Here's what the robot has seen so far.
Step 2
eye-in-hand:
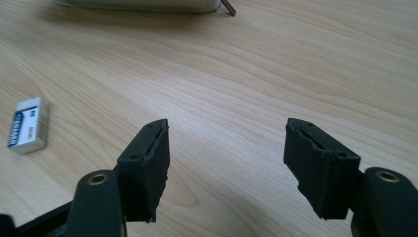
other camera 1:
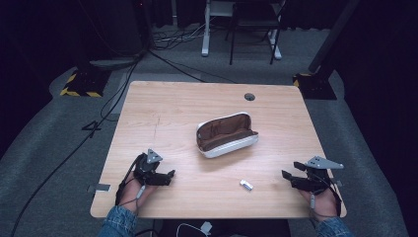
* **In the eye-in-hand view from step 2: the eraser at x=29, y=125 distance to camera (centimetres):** 15.1
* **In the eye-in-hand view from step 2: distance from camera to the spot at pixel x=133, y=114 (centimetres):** 16.8
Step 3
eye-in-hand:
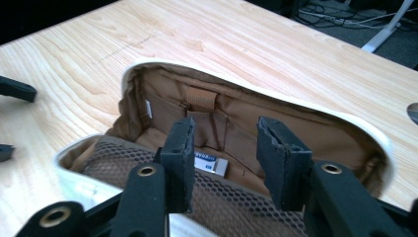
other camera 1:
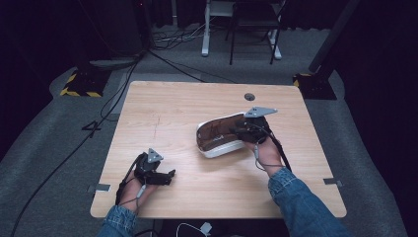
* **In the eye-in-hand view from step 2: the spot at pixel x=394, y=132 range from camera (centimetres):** 15.2
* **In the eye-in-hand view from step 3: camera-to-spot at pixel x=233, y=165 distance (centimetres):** 22.2
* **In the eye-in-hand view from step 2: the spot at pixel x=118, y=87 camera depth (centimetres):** 18.5
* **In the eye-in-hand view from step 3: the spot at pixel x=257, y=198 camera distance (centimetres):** 14.8
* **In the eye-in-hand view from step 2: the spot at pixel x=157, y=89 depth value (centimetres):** 18.2
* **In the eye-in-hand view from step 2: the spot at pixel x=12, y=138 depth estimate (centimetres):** 14.5
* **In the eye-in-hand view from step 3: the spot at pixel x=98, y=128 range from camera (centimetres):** 25.5
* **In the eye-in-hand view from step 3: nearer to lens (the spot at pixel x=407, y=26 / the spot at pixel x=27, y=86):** spot at pixel x=27, y=86
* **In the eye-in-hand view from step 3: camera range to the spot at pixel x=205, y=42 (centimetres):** 35.9
